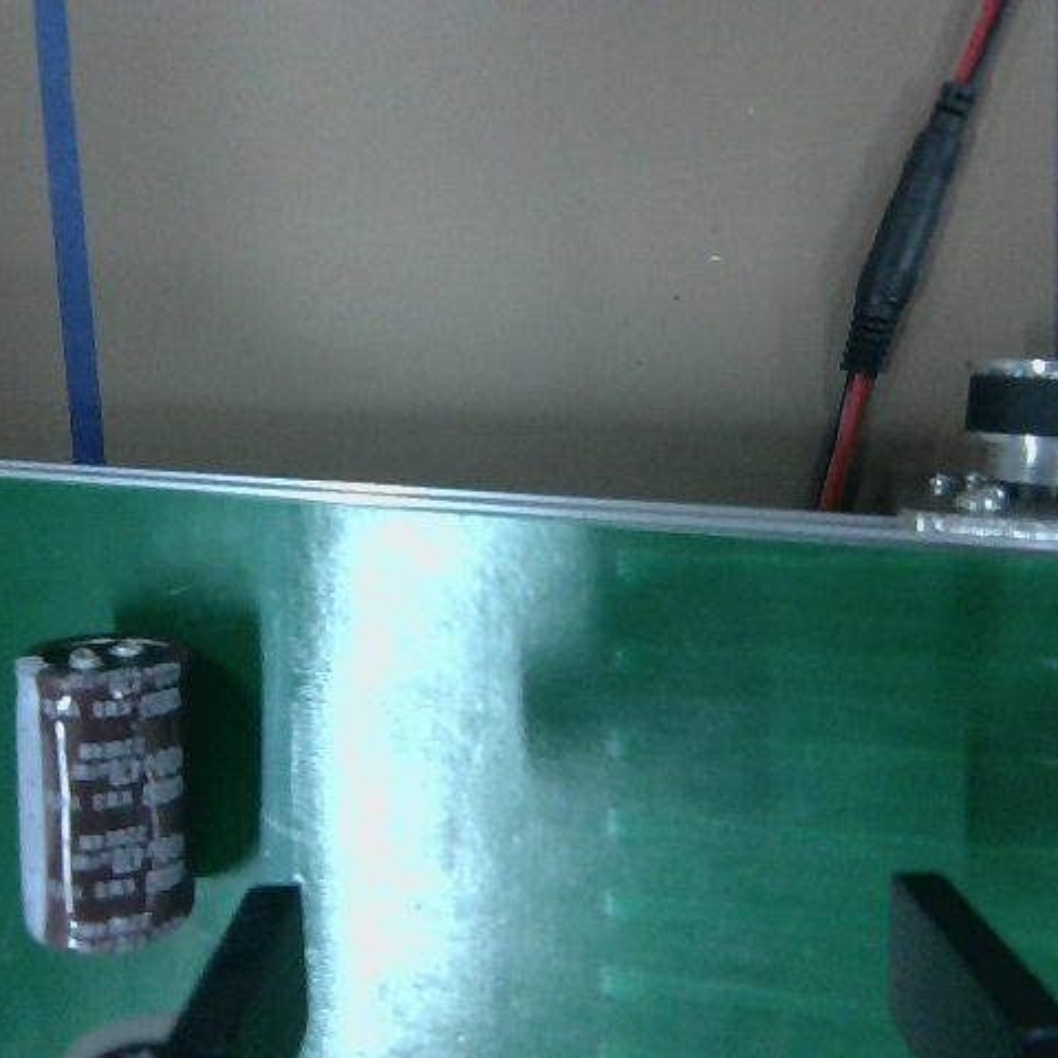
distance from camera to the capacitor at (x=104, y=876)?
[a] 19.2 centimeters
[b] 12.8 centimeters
a
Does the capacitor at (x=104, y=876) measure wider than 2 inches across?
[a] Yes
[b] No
b
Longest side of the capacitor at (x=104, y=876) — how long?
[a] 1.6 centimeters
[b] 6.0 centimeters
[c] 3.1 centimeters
b
